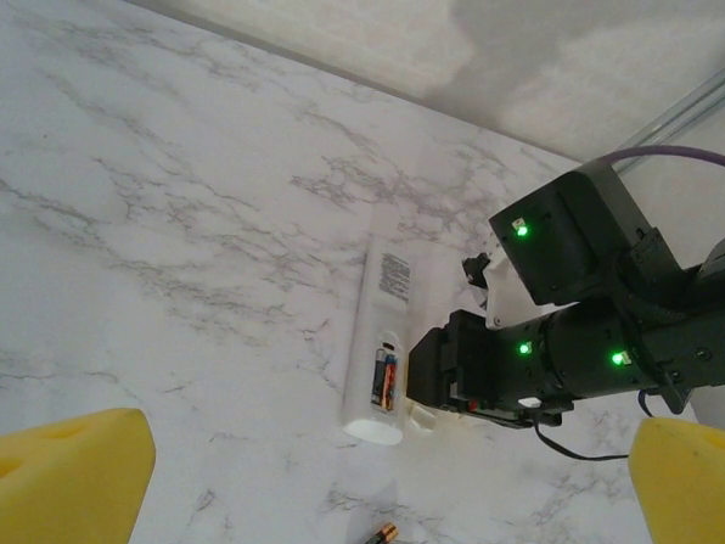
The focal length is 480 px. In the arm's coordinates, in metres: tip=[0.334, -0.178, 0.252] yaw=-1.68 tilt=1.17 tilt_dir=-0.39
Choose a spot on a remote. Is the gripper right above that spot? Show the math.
Remote: pixel (383, 317)
Spot straight below the gripper: (163, 534)
Gap right in the picture ~ 0.127 m
Gap up in the picture ~ 0.170 m
Picture right, in the arm's axes = (cos(yaw), sin(yaw)) = (cos(-1.68), sin(-1.68)) = (-0.109, -0.994)
Picture up, in the arm's axes = (-sin(yaw), cos(yaw)) = (0.994, -0.109)
Move = gap right * picture right + gap up * picture up = 0.127 * (-0.109, -0.994) + 0.170 * (0.994, -0.109) = (0.155, -0.145) m
Goal = tip + move = (0.334, -0.178) + (0.155, -0.145) = (0.489, -0.323) m
Length of the move = sqrt(0.155**2 + (-0.145)**2) = 0.212 m
Lined up (within 0.02 m)? 0.212 >= 0.02, so no
